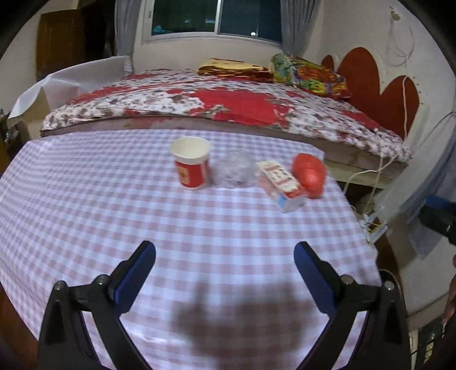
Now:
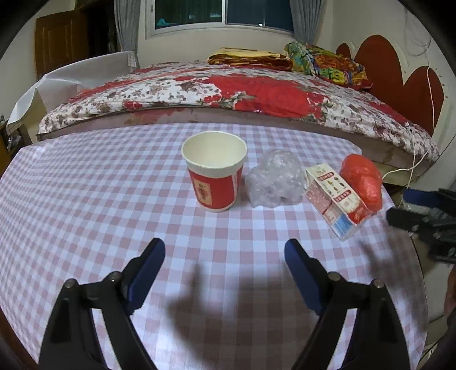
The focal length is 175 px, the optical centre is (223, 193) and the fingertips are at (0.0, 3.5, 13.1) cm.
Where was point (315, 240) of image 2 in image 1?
[260, 210]
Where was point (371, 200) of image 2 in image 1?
[309, 185]
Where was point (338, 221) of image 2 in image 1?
[278, 198]
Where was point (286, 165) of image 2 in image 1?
[239, 159]
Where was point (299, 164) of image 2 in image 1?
[252, 160]
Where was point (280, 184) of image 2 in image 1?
[235, 172]
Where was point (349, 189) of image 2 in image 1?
[290, 177]
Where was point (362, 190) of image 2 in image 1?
[304, 179]
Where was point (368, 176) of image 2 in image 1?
[311, 169]
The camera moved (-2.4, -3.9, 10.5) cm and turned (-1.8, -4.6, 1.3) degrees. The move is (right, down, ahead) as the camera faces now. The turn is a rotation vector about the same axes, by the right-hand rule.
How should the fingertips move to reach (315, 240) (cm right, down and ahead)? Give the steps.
Same point in image 1: (260, 210)
Lens distortion: too large to triangulate
Depth by eye: about 18.7 cm
Right of the camera: about 11.3 cm
Down from the camera: about 5.7 cm
From the fingertips = (right, down, depth) - fingertips = (11.3, 5.7, 18.7) - (0.0, 3.5, 13.1) = (11.3, 2.2, 5.6) cm
Between the fingers? no
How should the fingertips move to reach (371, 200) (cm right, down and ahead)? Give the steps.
Same point in image 1: (309, 185)
Lens distortion: too large to triangulate
Depth by eye: about 19.2 cm
Right of the camera: about 22.3 cm
Down from the camera: about 1.0 cm
From the fingertips = (right, down, depth) - fingertips = (22.3, 1.0, 19.2) - (0.0, 3.5, 13.1) = (22.3, -2.5, 6.1) cm
Between the fingers? no
